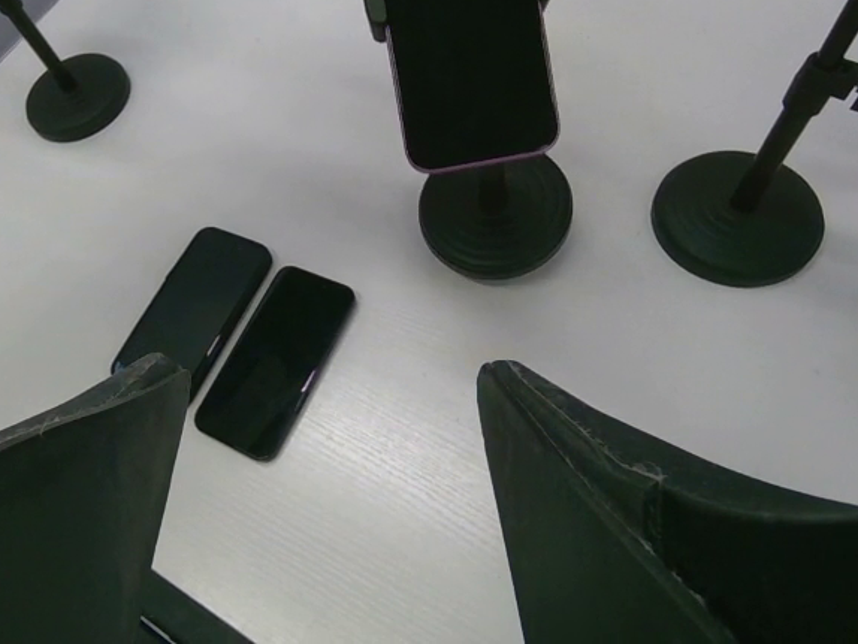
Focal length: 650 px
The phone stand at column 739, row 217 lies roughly 43 cm from the fingertips.
